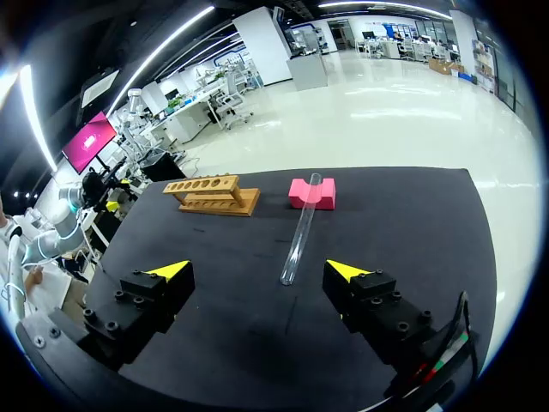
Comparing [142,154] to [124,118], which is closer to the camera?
[124,118]

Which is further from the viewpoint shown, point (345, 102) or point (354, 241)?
point (345, 102)

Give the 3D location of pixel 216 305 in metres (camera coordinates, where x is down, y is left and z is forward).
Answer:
(0.179, 0.080, 0.264)

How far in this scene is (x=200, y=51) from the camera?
4.365 m

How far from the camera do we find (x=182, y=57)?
4.180m

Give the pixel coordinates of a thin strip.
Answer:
(449, 353)

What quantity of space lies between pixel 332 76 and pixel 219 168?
3339mm

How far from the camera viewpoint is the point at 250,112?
10.306 feet

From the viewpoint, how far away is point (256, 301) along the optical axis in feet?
0.812

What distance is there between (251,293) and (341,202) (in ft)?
0.727

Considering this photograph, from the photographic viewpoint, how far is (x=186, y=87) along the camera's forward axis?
5.070 m

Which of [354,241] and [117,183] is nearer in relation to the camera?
[354,241]

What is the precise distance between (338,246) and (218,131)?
3.420 meters

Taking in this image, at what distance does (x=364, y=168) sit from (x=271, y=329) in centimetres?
34.4

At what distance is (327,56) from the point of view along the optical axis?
4161mm

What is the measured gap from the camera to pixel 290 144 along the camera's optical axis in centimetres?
202.0

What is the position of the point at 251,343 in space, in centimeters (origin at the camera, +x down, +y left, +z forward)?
(20.9, 1.7, 20.1)

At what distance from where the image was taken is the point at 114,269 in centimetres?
43.6
